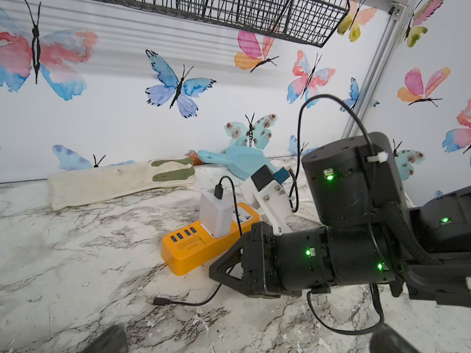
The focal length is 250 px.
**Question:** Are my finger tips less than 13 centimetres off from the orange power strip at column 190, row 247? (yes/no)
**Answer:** No.

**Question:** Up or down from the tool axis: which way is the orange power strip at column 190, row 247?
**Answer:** Down.

